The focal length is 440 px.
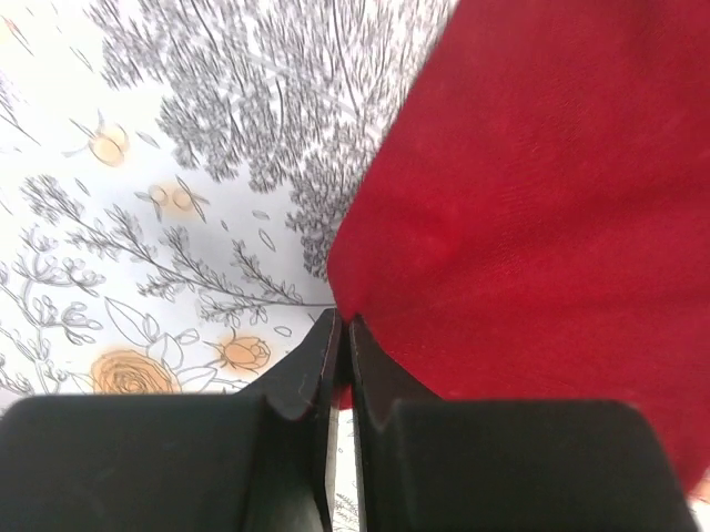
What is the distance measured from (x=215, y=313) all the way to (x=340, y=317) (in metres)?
0.061

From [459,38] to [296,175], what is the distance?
6.6 centimetres

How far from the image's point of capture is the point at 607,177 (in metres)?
0.144

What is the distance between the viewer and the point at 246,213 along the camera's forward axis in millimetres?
156

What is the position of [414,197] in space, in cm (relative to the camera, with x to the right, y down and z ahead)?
(2.3, -2.5, 14.8)

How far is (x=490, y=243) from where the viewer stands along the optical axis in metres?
0.155

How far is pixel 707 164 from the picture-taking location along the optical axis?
0.460 ft

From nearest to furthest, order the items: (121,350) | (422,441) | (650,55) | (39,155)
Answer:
(422,441), (650,55), (39,155), (121,350)

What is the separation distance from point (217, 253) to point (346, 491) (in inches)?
3.90

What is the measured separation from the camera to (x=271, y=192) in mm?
152

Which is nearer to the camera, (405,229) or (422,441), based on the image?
(422,441)

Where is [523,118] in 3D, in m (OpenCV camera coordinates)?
(0.056, -0.048, 0.137)

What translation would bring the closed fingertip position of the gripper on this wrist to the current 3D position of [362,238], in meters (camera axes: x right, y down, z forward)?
(0.007, -0.029, 0.007)

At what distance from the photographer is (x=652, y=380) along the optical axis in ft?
0.571

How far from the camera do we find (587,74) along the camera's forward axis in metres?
0.132

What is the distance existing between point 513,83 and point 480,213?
0.042 m

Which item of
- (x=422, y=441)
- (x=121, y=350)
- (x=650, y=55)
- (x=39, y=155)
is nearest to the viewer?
(x=422, y=441)

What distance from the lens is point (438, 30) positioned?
0.423 ft

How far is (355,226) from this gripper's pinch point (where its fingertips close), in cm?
3.4

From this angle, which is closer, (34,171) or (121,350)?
(34,171)

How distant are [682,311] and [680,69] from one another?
87mm

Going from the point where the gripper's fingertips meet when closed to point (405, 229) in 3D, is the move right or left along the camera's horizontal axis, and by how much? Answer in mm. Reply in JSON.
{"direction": "right", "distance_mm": 22}

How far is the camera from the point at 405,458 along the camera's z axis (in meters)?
0.032

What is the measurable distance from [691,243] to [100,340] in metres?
0.231

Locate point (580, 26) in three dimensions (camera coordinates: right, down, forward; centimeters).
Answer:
(6.9, -7.2, 12.6)

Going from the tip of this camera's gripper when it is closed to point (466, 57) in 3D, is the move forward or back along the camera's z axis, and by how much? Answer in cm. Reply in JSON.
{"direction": "back", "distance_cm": 1.8}

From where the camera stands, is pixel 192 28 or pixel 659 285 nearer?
pixel 192 28
